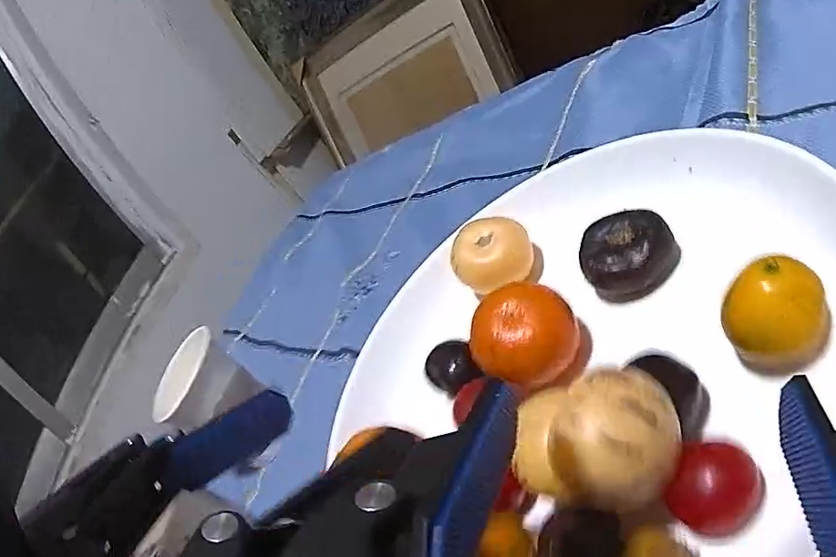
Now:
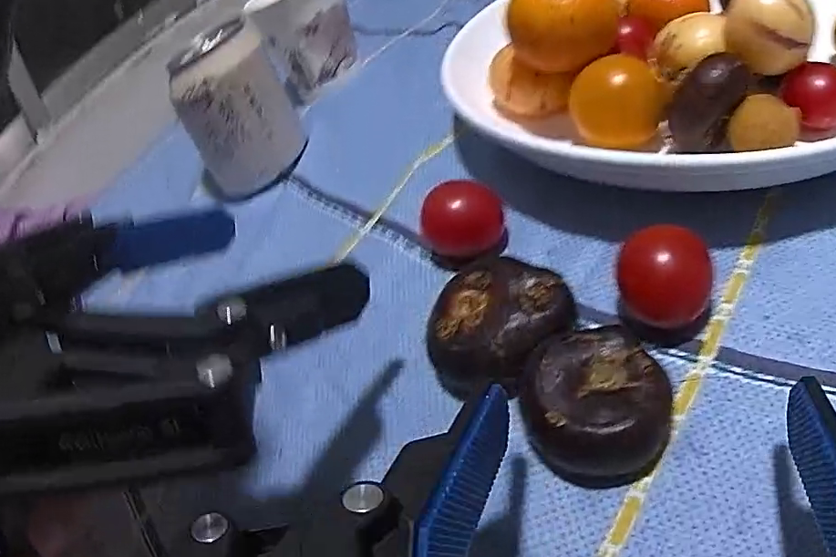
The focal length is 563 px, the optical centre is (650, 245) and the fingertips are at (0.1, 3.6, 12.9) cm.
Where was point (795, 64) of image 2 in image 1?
[670, 465]
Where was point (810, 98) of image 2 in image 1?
[702, 505]
